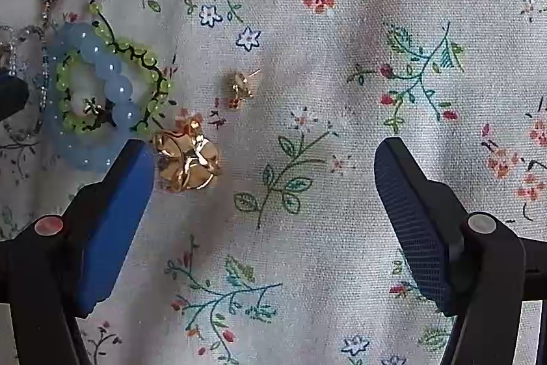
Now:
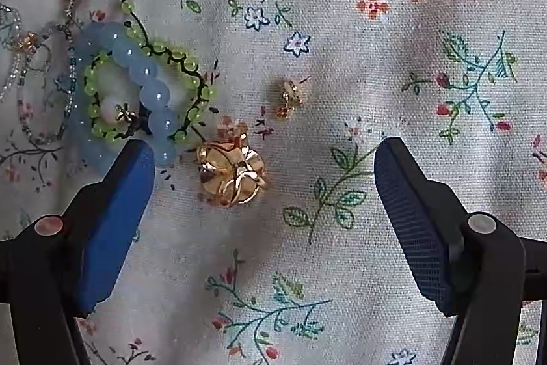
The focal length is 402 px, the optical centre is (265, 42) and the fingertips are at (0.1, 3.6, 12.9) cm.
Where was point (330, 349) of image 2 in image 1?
[283, 333]
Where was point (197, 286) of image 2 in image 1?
[157, 270]
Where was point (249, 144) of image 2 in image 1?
[203, 133]
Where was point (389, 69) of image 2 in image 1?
[335, 61]
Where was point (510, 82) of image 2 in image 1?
[456, 72]
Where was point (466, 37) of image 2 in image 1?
[410, 28]
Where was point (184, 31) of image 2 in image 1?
[145, 29]
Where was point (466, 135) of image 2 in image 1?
[411, 123]
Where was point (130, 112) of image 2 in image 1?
[97, 106]
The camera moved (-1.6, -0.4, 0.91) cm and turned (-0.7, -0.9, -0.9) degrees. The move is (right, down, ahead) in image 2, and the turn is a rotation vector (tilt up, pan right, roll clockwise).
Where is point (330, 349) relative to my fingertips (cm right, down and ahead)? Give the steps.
Same point in image 1: (283, 333)
Lens distortion: too large to triangulate
Estimated depth ≈ 11.1 cm
Right of the camera ≈ 2.3 cm
Down from the camera ≈ 10.9 cm
From the fingertips = (right, down, depth) - fingertips = (2.3, 10.9, 11.1) - (0.1, 3.6, 12.9) = (2.2, 7.3, -1.8) cm
Would closing now pinch that exact spot? no
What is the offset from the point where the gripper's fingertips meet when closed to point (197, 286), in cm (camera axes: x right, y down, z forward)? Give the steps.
Same point in image 1: (157, 270)
Lens distortion: too large to triangulate
Estimated depth ≈ 12.8 cm
Right of the camera ≈ -2.5 cm
Down from the camera ≈ 9.0 cm
From the fingertips = (right, down, depth) - fingertips = (-2.5, 9.0, 12.8) - (0.1, 3.6, 12.9) = (-2.6, 5.4, -0.1) cm
Would closing now pinch that exact spot? no
